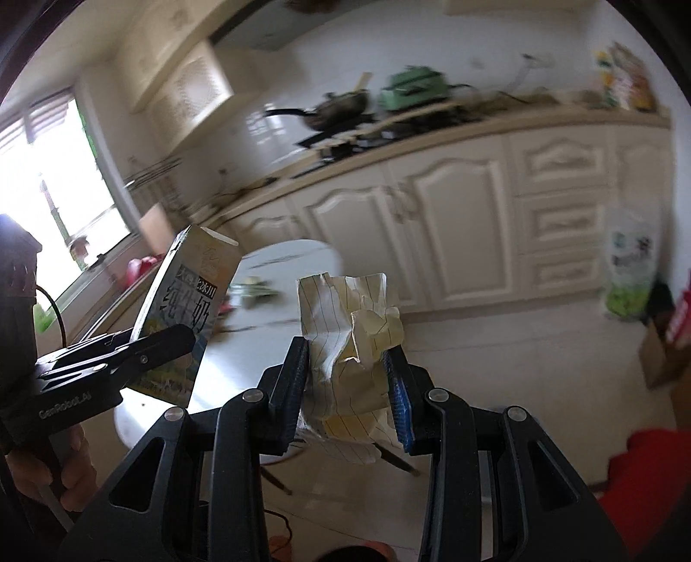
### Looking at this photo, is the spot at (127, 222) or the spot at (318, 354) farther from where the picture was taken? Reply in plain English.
The spot at (127, 222) lies farther out.

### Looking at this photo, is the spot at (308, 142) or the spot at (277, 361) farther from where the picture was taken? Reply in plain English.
The spot at (308, 142) lies farther out.

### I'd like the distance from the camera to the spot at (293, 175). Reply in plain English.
112.2 cm, roughly.

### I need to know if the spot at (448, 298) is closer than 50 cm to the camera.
No.

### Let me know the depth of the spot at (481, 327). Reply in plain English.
It's roughly 103.1 cm from the lens.

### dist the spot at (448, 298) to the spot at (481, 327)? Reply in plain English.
About 20.6 cm apart.

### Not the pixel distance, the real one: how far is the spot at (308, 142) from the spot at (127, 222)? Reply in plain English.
That's roughly 127.2 cm.

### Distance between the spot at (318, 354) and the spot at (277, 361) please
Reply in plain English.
Estimated: 20.4 cm.

